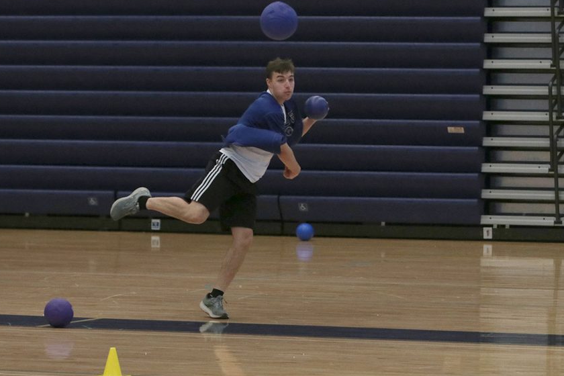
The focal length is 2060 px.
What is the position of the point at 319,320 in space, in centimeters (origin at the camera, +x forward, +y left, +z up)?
(1158, -21, -75)

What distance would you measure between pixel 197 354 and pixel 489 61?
12617mm

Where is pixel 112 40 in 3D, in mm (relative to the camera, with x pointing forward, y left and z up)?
(23190, 1912, 1662)

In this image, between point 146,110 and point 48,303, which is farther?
point 146,110

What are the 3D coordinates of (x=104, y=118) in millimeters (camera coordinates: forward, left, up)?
(22923, 1980, 775)

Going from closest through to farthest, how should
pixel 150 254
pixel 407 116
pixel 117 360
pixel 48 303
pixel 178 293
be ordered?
pixel 117 360
pixel 48 303
pixel 178 293
pixel 150 254
pixel 407 116

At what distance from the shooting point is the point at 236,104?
22376mm

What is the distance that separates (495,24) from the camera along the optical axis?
2199 centimetres

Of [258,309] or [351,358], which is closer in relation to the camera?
[351,358]

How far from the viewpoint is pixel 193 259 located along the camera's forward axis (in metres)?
17.6

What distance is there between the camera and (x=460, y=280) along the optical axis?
49.0ft

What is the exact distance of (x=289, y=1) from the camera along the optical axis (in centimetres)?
2239

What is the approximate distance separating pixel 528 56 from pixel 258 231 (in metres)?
3.42

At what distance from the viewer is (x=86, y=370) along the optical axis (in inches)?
344

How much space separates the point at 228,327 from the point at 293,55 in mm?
11426

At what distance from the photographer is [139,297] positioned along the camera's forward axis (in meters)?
13.2

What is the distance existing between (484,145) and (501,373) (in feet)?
42.3

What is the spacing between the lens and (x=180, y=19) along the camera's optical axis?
22.8m

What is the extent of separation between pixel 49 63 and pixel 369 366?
1499cm

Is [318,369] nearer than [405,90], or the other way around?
[318,369]

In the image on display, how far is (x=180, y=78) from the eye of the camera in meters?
22.7

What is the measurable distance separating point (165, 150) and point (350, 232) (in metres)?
2.33

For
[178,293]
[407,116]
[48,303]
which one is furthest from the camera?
[407,116]
